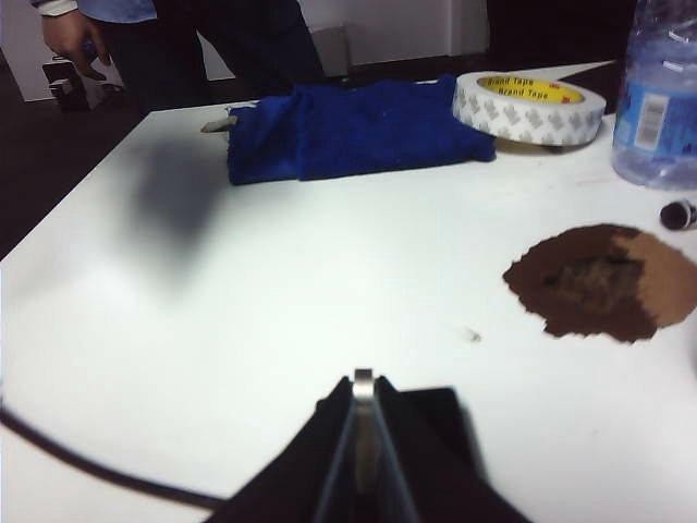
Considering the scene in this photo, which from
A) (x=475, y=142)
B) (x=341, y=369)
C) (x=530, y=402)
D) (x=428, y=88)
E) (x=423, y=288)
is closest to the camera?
(x=530, y=402)

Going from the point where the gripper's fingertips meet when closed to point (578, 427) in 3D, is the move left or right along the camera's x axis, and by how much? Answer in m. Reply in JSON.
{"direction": "right", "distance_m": 0.092}

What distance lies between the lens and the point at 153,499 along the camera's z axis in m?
0.17

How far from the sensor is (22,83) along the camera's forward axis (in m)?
3.64

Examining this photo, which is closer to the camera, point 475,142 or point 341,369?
point 341,369

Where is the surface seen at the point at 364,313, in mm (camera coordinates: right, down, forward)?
(5, 26, 245)

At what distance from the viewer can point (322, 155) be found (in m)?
0.38

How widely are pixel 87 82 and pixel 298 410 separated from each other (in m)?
4.20

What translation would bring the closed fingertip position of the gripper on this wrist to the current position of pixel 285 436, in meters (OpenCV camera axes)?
(-0.017, 0.030, 0.095)

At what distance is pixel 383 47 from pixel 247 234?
12.370 feet

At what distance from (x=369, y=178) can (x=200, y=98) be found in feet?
2.60

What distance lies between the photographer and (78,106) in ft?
12.11

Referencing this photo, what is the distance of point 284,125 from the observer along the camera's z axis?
1.455ft

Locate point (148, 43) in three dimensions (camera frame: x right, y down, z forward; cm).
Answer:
(-38.5, -40.6, 93.0)

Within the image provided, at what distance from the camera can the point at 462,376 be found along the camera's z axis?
0.21 meters

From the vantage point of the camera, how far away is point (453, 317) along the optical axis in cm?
23.7

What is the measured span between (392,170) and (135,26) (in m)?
0.77

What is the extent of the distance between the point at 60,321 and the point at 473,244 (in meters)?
0.23

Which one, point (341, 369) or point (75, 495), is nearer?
point (75, 495)

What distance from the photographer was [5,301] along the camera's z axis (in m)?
0.28

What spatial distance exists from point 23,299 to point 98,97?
404.3cm

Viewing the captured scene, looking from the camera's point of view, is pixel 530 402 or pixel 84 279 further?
pixel 84 279

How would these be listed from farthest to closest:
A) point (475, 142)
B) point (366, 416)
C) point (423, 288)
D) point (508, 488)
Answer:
1. point (475, 142)
2. point (423, 288)
3. point (508, 488)
4. point (366, 416)

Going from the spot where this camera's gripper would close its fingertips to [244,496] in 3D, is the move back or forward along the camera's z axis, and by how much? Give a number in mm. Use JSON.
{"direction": "back", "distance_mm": 30}

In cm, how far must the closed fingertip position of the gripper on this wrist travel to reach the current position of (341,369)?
12.1

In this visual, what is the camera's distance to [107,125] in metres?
3.24

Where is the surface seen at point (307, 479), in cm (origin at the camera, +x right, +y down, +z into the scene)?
(-0.6, 3.0, 6.8)
